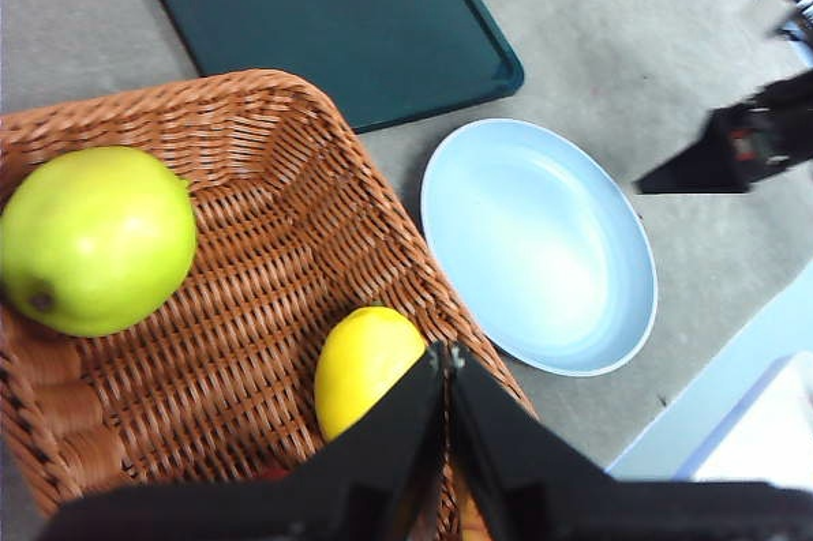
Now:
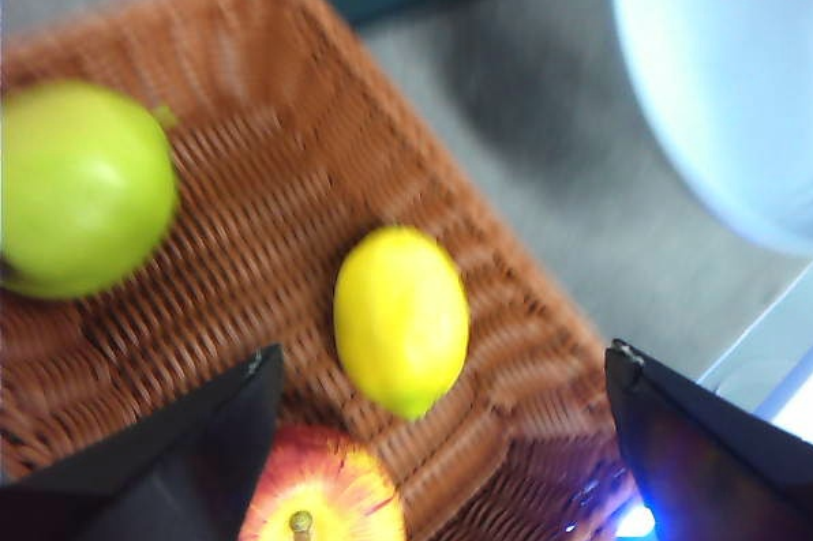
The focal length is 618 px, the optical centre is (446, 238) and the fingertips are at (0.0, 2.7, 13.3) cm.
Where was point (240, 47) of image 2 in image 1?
[253, 136]
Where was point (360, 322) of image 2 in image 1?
[346, 381]
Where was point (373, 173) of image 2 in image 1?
[357, 254]
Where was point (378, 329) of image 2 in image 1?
[362, 388]
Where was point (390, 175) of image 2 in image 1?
[374, 256]
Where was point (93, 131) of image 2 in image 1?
[137, 187]
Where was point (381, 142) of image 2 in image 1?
[370, 228]
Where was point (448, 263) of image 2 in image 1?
[420, 340]
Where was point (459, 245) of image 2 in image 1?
[429, 326]
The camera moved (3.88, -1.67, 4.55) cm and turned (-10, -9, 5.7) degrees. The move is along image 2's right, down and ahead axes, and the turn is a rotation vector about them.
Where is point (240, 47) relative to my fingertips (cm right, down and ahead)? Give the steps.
Match in image 1: (253, 136)
Lens distortion: small
Without the rotation = (253, 136) rotated by (10, 9, -5.7) degrees = (335, 42)
Parallax in x = 335 − 240 = 95 px
Pixels from centre = 335 − 446 = -111 px
Depth = (focal length × move right − pixels from centre × move ahead) / parallax = (618 × 3.88 − (-111) × 4.55) / 95 = (2397.84 − (-505.05)) / 95 = 2902.89 / 95 = 30.6 cm
Right of the camera = (x − centre x) × depth / focal length = (240 − 446) × 30.6 / 618 = -10.2 cm
Down from the camera = (y − centre y) × depth / focal length = (47 − 238) × 30.6 / 618 = -9.5 cm
From the fingertips = (right, down, depth) − fingertips = (-10.2, -9.5, 30.6) − (0.0, 2.7, 13.3) = (-10.2, -12.2, 17.3) cm
Is that point where the fingertips would close? no
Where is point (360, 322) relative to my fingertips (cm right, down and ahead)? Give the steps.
Match in image 1: (346, 381)
Lens distortion: small
Without the rotation = (346, 381) rotated by (10, 9, -5.7) degrees = (454, 274)
Parallax in x = 454 − 360 = 94 px
Pixels from centre = 454 − 446 = 8 px
Depth = (focal length × move right − pixels from centre × move ahead) / parallax = (618 × 3.88 − 8 × 4.55) / 94 = (2397.84 − 36.4) / 94 = 2361.44 / 94 = 25.1 cm
Right of the camera = (x − centre x) × depth / focal length = (360 − 446) × 25.1 / 618 = -3.5 cm
Down from the camera = (y − centre y) × depth / focal length = (322 − 238) × 25.1 / 618 = 3.4 cm
From the fingertips = (right, down, depth) − fingertips = (-3.5, 3.4, 25.1) − (0.0, 2.7, 13.3) = (-3.5, 0.7, 11.8) cm
Is that point where the fingertips would close? no
